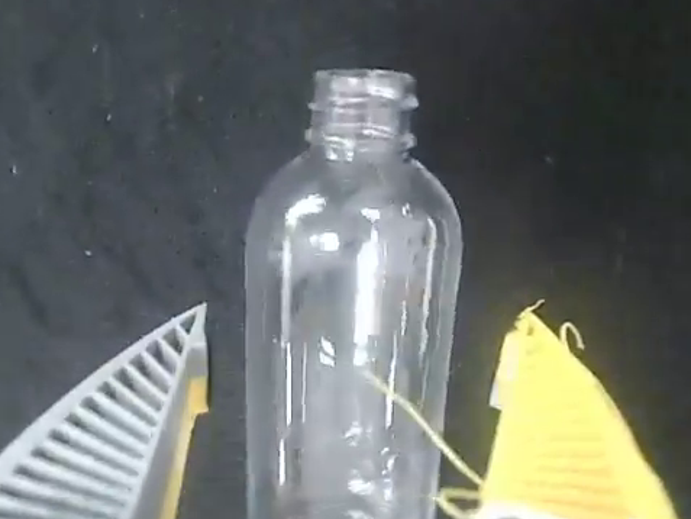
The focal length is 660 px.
Range to the spot at <513, 250>?
Options: 0.150 m | 0.095 m
=> 0.150 m
Give the 3D distance separating the spot at <220, 254> and the spot at <513, 250>.
Options: 0.040 m | 0.114 m | 0.192 m | 0.067 m
=> 0.067 m
What margin of depth does the spot at <6, 310> have over the spot at <571, 460>?
Options: 0.032 m | 0.048 m | 0.073 m
=> 0.073 m
Depth of the spot at <499, 231> from the viewer?
Options: 0.149 m | 1.404 m | 0.664 m | 0.314 m
=> 0.149 m
Depth of the spot at <252, 48> minus depth of the spot at <599, 461>?
Options: 0.096 m | 0.044 m
=> 0.044 m
Could you tell me how far apart the spot at <571, 460> and the spot at <6, 310> really are?
Options: 0.297 m | 0.141 m
=> 0.141 m
I'd like to know the distance between the spot at <599, 461> and the spot at <499, 231>.
Options: 0.037 m | 0.063 m
=> 0.063 m
i need the depth for the spot at <220, 254>
Options: 0.044 m | 0.156 m | 0.102 m | 0.067 m
=> 0.156 m
